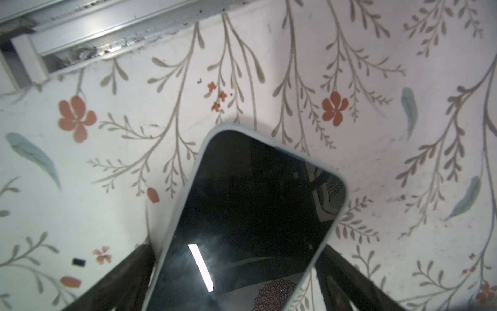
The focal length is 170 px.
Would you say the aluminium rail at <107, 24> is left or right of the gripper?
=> left
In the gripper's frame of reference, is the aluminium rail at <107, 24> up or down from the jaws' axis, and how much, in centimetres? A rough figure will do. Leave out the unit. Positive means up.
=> 10
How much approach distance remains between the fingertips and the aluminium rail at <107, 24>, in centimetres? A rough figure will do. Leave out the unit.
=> 5
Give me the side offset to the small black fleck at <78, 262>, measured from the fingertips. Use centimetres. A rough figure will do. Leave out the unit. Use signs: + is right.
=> -8
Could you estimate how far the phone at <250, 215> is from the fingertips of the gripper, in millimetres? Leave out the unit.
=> 27
